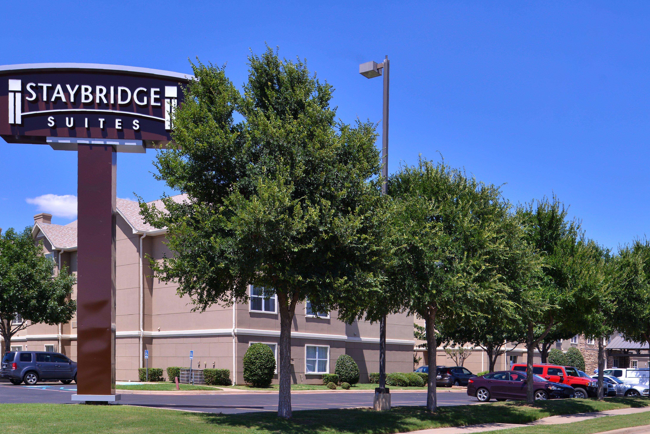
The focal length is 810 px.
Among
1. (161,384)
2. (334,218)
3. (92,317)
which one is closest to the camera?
(334,218)

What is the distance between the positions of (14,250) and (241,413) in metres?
29.3

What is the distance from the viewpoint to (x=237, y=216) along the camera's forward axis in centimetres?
1688

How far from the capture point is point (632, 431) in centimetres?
2363

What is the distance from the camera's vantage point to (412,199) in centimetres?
2249

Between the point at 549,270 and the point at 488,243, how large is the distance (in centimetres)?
687

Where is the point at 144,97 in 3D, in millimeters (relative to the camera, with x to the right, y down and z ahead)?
(-4955, -3286, 21924)

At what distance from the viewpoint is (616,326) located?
38185 millimetres

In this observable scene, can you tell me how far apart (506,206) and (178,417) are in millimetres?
12098

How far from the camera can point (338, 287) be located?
699 inches

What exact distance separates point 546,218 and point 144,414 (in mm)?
16989

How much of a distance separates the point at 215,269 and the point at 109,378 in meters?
5.72

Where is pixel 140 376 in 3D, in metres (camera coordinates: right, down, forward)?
(-9.64, 8.30, 42.21)

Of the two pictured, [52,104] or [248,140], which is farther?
[52,104]

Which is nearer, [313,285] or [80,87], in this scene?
[313,285]

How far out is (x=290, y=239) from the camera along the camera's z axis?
17034 millimetres

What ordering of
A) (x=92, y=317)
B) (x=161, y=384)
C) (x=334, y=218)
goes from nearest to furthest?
(x=334, y=218), (x=92, y=317), (x=161, y=384)

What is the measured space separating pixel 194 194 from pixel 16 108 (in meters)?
6.21

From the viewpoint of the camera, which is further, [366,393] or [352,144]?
[366,393]

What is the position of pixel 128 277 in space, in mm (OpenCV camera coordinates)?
(-10814, 3333, 44333)

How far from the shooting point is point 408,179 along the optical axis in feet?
79.4

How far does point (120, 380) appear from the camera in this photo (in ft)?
142

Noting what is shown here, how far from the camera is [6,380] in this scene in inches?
1607
